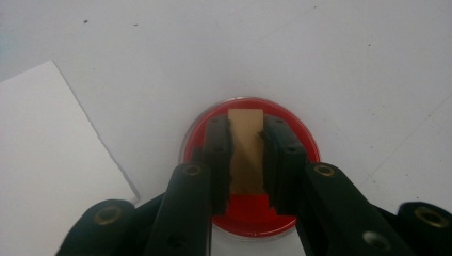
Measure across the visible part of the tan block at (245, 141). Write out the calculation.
Physical size ≈ 3.6 cm
Opposite edges: (245, 109), (246, 194)
Apparent size = √((246 − 245)² + (194 − 109)²) = 85 px
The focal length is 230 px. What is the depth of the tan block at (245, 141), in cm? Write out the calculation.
Depth = focal length × physical size / apparent size = 230 × 3.6 / 85 = 9.7 cm
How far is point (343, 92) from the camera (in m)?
0.17
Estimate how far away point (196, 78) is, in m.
0.15
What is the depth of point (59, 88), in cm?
14.2
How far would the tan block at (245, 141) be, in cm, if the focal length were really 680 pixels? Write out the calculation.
Depth = focal length × physical size / apparent size = 680 × 3.6 / 85 = 28.8 cm
